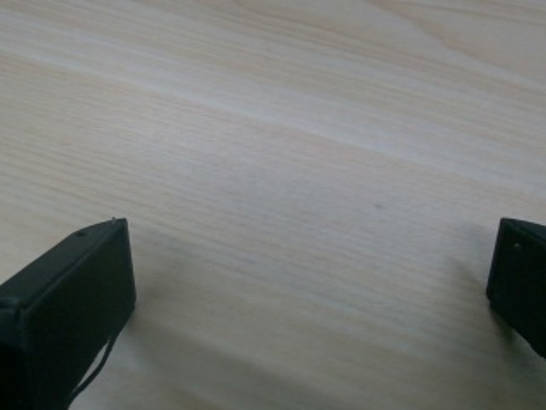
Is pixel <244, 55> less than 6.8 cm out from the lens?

nope

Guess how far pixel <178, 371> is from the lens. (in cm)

9 cm

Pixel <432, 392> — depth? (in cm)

9 cm

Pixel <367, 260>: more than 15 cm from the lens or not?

nope

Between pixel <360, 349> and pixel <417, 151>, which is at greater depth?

pixel <417, 151>

